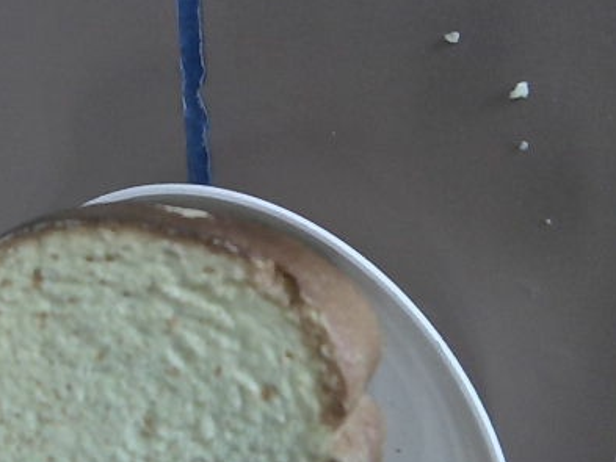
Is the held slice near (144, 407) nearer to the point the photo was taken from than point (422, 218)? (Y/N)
Y
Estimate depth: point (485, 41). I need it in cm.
20.8 cm
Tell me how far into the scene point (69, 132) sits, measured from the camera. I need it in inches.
10.6 in
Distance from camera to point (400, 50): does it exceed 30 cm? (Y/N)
N
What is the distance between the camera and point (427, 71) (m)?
0.216 m
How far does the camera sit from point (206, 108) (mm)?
246 mm
